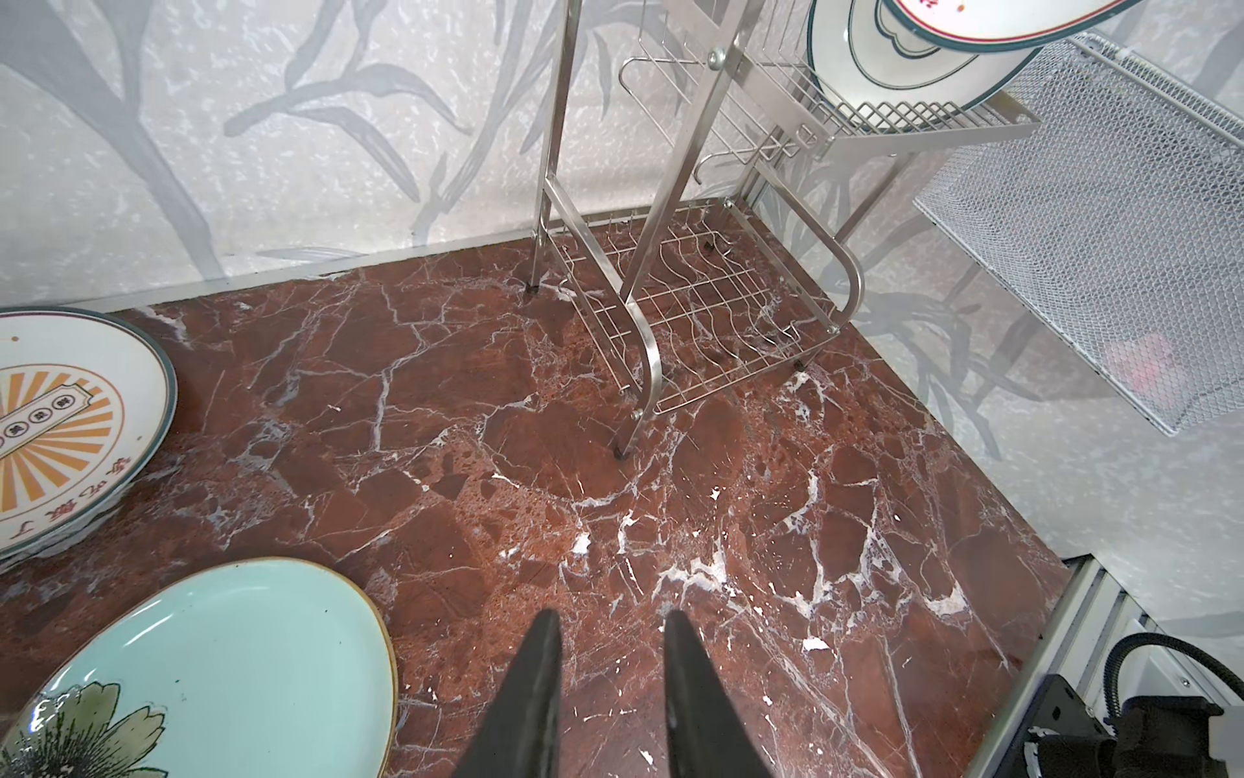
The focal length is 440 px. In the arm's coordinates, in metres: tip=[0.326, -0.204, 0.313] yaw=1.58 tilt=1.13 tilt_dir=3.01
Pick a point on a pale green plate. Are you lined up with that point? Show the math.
Pale green plate: pixel (223, 668)
Where the gripper would land if it went straight down: (505, 703)
Error right in the picture ≈ -0.187 m
Error up in the picture ≈ 0.017 m
Picture right, in the arm's axes = (cos(yaw), sin(yaw)) = (cos(1.58), sin(1.58)) = (-0.009, 1.000)
Picture up, in the arm's axes = (-sin(yaw), cos(yaw)) = (-1.000, -0.009)
Move = error right * picture right + error up * picture up = -0.187 * (-0.009, 1.000) + 0.017 * (-1.000, -0.009) = (-0.015, -0.187) m
New position = tip + move = (0.326, -0.204) + (-0.015, -0.187) = (0.311, -0.391) m
Distance to move = sqrt((-0.015)^2 + (-0.187)^2) = 0.188 m
Lined up (within 0.02 m)? 0.188 >= 0.02, so no
